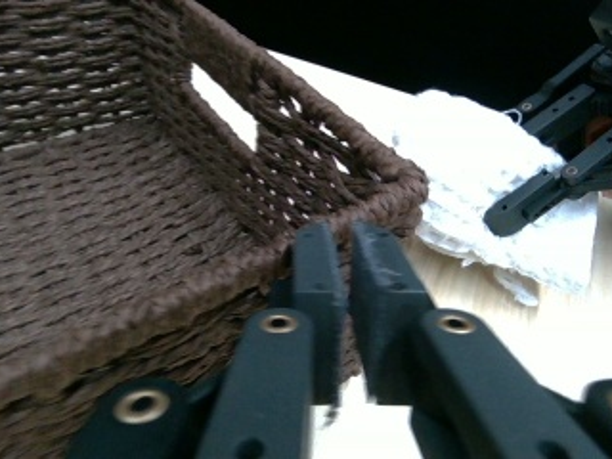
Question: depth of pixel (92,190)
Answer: 0.284 metres

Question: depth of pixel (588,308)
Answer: 0.260 metres

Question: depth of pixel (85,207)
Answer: 0.273 metres

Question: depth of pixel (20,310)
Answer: 0.218 metres

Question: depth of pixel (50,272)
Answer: 0.236 metres

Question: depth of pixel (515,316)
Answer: 0.252 metres

